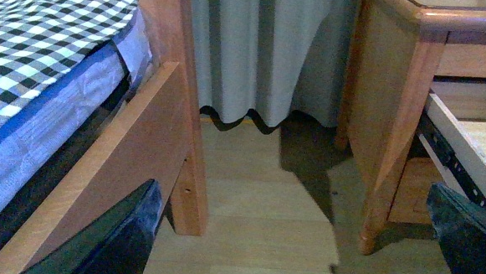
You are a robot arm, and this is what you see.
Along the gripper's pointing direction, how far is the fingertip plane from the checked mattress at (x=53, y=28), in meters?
0.225 m
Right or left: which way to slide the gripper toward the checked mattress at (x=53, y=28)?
Left
